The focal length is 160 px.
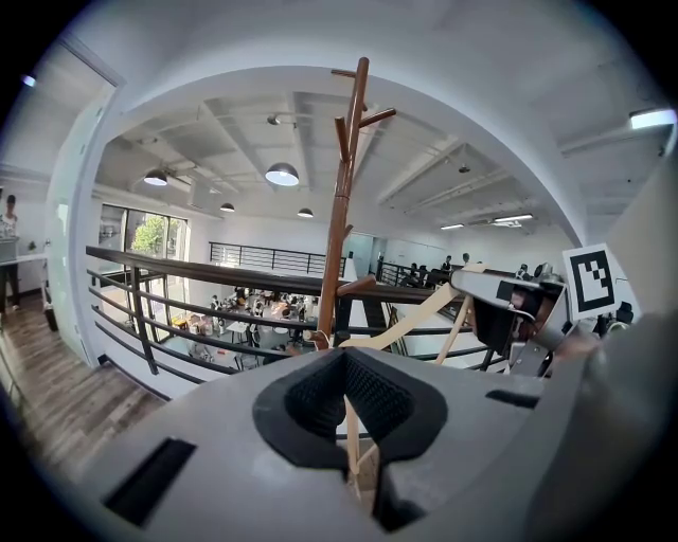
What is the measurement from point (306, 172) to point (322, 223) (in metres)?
2.062

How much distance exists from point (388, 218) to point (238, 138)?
5.573m

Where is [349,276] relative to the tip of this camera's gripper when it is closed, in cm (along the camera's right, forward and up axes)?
(30.9, 582.7, -23.7)

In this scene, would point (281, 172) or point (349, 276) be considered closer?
point (281, 172)

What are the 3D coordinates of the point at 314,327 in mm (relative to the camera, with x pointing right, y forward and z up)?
(-131, 761, -291)

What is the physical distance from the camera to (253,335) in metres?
4.300

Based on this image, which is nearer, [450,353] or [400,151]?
[450,353]

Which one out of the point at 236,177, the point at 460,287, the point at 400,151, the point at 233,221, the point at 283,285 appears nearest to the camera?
the point at 460,287

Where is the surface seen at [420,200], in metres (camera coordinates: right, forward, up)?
(2.996, 5.412, 2.590)

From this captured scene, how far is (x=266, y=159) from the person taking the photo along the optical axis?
12.544 feet

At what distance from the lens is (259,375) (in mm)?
69

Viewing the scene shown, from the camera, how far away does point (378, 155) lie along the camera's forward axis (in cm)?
361.4

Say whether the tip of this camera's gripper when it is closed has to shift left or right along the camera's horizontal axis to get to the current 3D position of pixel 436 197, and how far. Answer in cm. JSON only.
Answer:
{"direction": "right", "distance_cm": 320.3}

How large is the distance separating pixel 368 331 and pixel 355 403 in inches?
29.95

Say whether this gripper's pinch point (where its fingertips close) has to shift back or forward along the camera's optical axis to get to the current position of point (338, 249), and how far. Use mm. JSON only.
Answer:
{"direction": "forward", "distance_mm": 215}

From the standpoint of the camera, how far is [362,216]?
19.930 ft

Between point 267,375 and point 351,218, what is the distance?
6.352 m

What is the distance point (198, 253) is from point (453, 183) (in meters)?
9.184

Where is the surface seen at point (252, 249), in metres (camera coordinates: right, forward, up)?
(-3.537, 5.951, 0.798)

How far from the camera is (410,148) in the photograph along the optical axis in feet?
10.169

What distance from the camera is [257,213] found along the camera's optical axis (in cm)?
558.7

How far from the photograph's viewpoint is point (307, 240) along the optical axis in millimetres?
6147

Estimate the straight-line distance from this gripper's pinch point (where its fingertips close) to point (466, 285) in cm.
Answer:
14.8

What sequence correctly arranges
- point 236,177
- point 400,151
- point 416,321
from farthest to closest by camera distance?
1. point 236,177
2. point 400,151
3. point 416,321

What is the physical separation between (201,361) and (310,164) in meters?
5.123

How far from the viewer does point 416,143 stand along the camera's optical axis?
9.380 feet

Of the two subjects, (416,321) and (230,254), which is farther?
(230,254)
